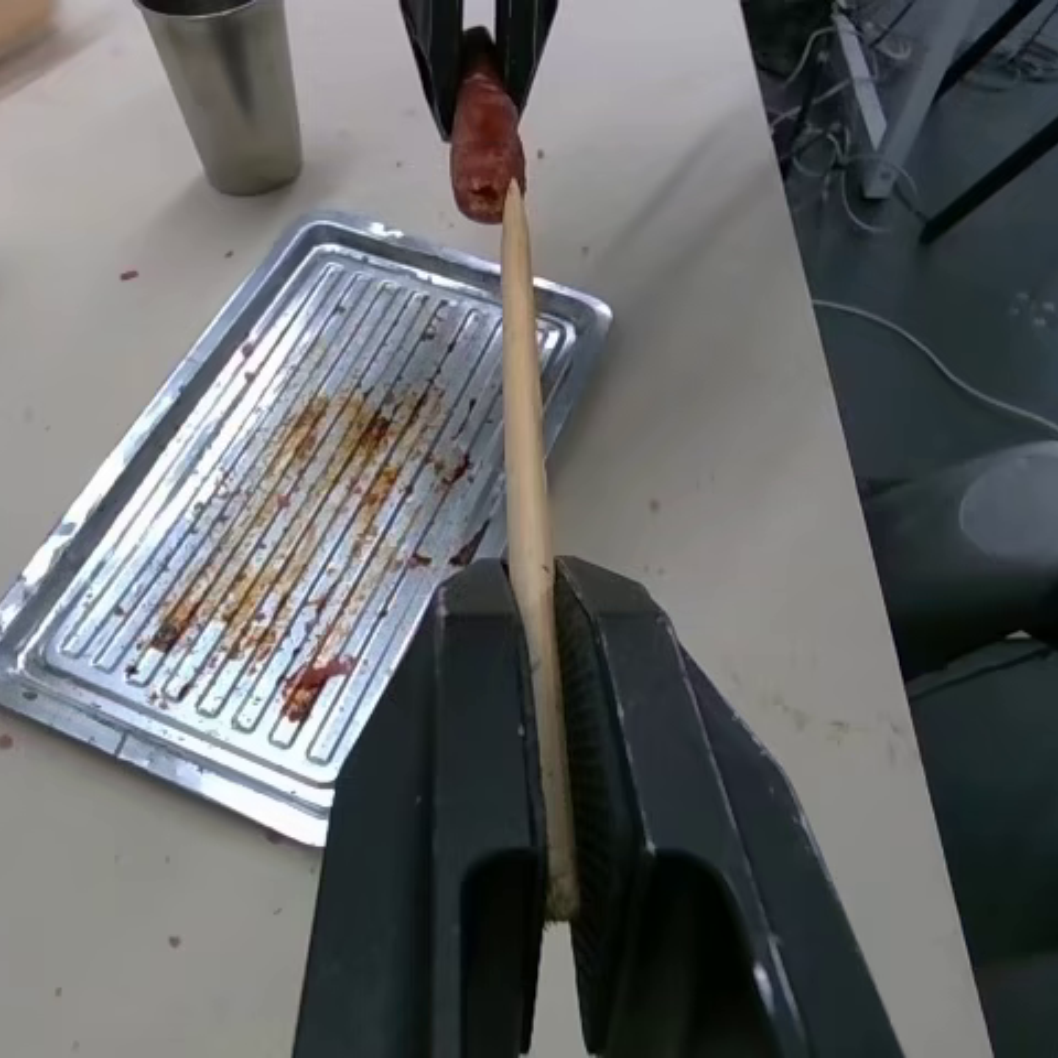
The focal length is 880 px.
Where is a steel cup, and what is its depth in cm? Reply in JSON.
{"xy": [228, 91], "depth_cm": 34.5}
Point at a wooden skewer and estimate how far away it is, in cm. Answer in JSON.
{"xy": [523, 441], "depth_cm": 11.8}
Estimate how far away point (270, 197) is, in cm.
38.1
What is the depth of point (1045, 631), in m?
0.410
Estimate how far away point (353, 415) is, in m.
0.301
